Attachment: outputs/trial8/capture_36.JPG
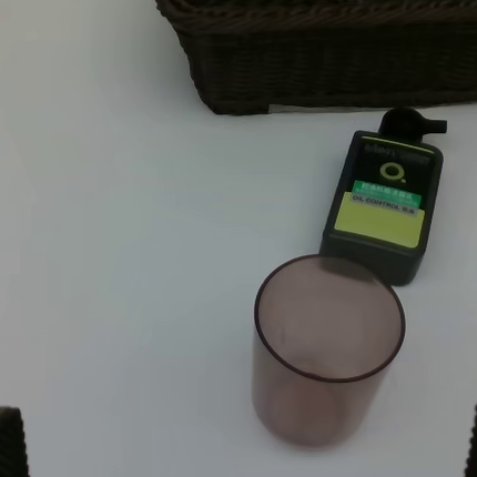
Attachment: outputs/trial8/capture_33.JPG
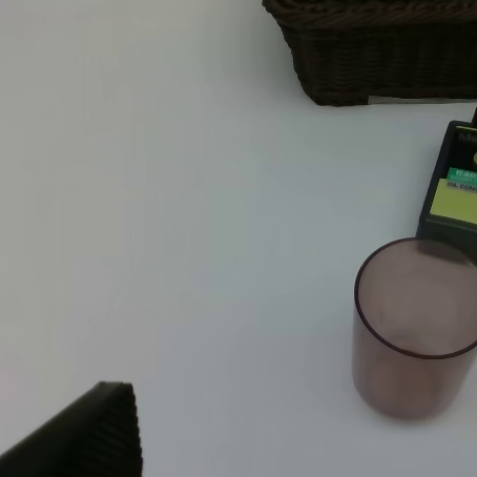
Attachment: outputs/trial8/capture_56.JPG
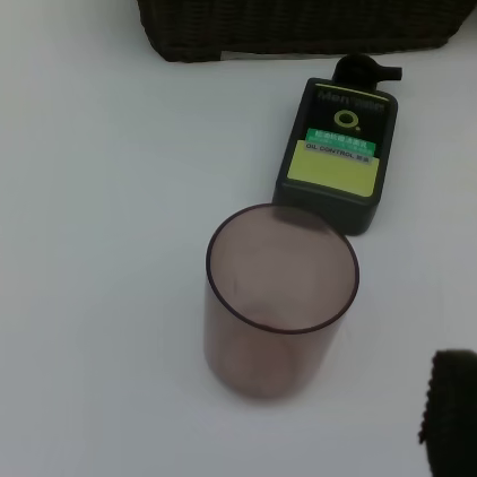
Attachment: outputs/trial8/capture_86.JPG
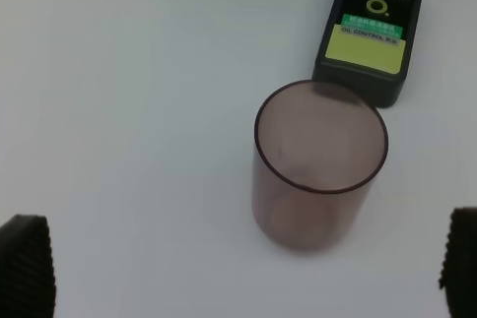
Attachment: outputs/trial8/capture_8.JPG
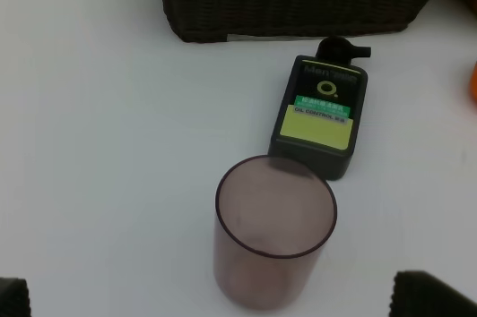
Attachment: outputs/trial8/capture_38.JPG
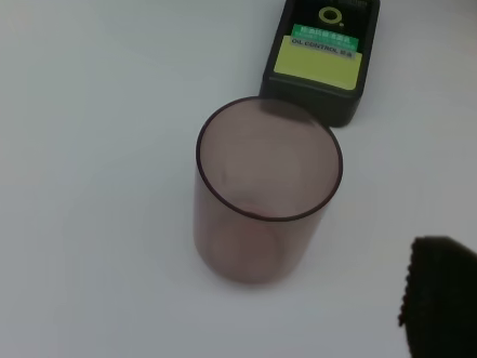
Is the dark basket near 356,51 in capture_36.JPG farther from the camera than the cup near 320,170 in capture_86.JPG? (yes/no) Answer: Yes
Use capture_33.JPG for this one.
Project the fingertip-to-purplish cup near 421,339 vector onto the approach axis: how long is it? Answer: Approx. 23.4 centimetres
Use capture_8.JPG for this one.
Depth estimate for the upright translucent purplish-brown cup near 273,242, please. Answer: Approx. 39.0 centimetres
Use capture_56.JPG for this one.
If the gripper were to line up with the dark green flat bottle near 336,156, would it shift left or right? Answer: Right
